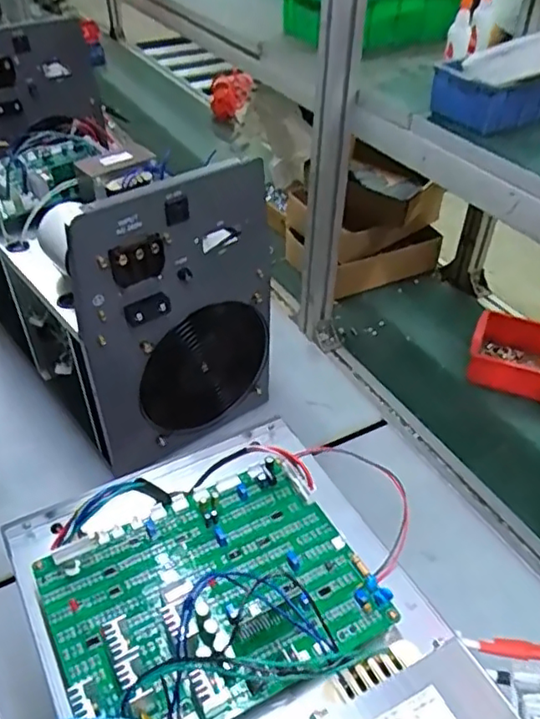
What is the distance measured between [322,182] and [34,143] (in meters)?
0.397

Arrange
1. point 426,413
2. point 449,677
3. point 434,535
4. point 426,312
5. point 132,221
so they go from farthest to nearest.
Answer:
1. point 426,312
2. point 426,413
3. point 434,535
4. point 132,221
5. point 449,677

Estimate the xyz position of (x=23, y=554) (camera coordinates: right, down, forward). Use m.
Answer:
(-0.193, 0.153, 0.464)

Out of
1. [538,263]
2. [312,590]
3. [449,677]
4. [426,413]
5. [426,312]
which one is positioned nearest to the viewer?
[449,677]

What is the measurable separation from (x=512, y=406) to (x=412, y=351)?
177mm

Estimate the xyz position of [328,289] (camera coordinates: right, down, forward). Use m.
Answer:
(0.092, -0.111, 0.988)

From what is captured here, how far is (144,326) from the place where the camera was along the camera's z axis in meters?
0.678

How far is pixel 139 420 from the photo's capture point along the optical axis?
0.780 m

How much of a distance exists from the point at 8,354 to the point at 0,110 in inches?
17.24

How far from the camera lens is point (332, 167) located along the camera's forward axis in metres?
0.875

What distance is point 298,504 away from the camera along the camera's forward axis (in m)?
0.472

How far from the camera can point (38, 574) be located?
1.376 ft

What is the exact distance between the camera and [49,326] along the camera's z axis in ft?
2.834

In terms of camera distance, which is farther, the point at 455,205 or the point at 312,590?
the point at 455,205

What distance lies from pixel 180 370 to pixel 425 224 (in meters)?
0.594

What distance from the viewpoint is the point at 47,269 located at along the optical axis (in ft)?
2.585

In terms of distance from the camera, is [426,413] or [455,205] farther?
[455,205]

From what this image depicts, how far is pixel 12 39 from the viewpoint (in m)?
1.033

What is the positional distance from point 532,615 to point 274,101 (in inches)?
39.48

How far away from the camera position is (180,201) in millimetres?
630

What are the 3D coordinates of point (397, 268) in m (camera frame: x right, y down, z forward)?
(0.235, -0.167, 1.149)

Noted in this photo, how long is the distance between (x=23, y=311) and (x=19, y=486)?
0.843 ft

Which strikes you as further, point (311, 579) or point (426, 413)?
point (426, 413)
